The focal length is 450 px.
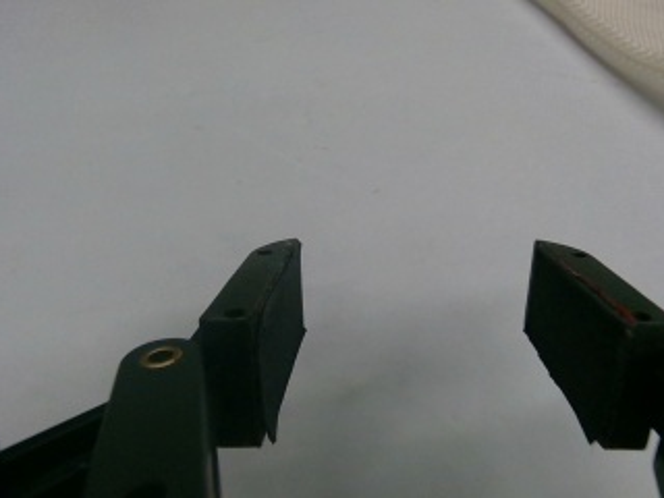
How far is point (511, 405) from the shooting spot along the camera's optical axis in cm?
12.4

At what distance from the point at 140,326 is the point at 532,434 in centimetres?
11.6

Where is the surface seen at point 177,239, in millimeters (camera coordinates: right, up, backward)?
(-52, 3, -158)

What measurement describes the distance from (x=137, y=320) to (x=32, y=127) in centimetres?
10.7

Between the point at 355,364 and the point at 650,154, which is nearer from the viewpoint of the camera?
the point at 355,364

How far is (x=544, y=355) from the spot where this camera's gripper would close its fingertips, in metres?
0.04

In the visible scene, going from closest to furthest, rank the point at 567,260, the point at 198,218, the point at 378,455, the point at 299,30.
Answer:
the point at 567,260 < the point at 378,455 < the point at 198,218 < the point at 299,30

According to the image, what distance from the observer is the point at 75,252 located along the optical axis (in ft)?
0.51

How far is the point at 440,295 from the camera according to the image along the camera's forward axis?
14.5 cm

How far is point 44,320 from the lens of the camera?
0.458 feet

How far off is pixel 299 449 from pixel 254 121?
134 mm

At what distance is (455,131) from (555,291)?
12.7 centimetres

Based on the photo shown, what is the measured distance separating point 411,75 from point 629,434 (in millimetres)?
191

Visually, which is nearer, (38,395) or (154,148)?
(38,395)

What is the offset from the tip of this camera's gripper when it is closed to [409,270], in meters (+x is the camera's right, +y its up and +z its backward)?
(0.006, 0.000, -0.039)

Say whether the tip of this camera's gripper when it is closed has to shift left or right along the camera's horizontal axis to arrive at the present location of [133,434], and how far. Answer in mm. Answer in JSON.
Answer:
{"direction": "left", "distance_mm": 43}

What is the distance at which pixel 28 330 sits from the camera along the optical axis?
5.41 inches

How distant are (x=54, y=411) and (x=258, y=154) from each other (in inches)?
4.29

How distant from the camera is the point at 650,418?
0.07m

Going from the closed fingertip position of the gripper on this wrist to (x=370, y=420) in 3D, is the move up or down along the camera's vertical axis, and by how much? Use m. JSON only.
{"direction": "down", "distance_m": 0.039}

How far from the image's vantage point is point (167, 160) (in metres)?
0.18

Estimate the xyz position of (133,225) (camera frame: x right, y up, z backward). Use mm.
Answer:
(-68, 8, -162)

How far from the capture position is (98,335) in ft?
0.45

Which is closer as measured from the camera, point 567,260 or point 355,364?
point 567,260

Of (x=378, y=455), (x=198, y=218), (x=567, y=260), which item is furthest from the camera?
(x=198, y=218)

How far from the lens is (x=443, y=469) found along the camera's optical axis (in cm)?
11.4

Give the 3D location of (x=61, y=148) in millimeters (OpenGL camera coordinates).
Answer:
(-104, 39, -184)
